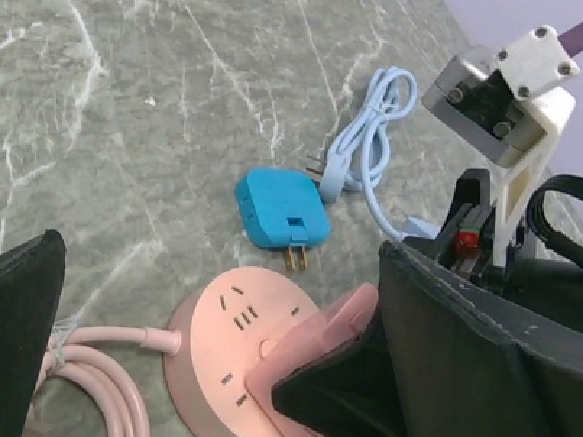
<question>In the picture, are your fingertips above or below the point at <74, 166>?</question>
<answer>Below</answer>
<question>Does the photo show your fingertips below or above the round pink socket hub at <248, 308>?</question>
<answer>Above</answer>
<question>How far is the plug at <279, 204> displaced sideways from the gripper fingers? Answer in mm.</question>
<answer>Right 30 millimetres</answer>
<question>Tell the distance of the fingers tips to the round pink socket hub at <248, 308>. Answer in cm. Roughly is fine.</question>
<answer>17 centimetres</answer>
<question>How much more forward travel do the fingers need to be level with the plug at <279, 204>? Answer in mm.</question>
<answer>156 millimetres</answer>
